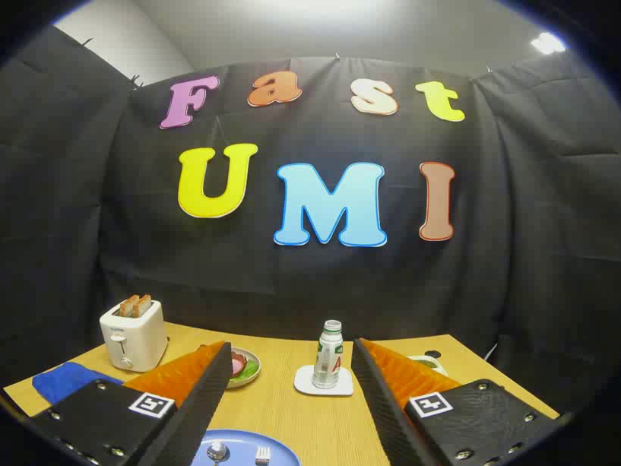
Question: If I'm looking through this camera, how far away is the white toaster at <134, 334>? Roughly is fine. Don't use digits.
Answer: Forty-two centimetres.

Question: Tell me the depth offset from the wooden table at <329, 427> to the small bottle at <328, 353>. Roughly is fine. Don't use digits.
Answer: Thirteen centimetres.

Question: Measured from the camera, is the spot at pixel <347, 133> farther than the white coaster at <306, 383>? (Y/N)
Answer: Y.

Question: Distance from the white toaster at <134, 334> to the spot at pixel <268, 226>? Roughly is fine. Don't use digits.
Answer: Fifty-four centimetres.

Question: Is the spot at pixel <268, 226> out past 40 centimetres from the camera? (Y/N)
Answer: Y.

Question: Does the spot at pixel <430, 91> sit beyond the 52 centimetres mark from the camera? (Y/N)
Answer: Y.

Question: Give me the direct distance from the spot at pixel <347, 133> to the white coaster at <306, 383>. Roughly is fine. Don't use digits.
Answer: Eighty-six centimetres.

